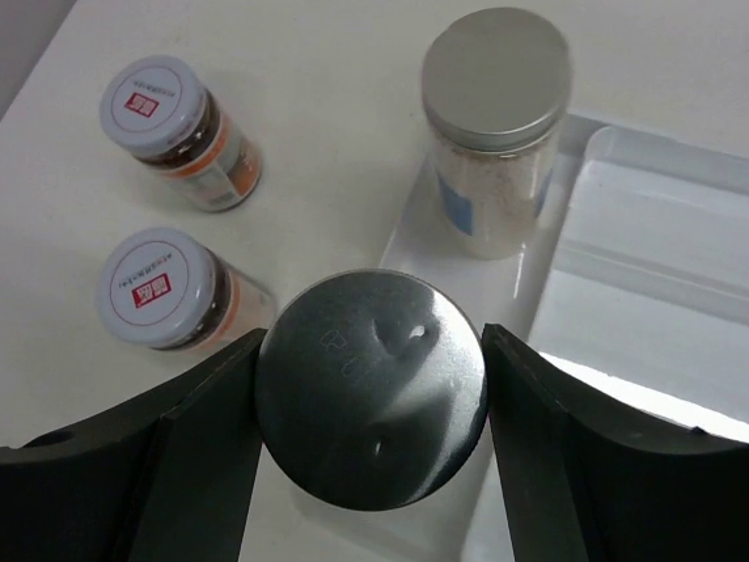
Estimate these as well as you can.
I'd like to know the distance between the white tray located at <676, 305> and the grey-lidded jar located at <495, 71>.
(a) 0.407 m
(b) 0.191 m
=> (b)
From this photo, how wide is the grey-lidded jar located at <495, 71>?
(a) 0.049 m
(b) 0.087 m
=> (a)
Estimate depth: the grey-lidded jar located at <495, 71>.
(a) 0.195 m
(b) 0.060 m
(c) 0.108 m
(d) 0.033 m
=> (a)
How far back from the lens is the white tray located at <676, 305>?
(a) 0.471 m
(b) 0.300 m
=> (b)
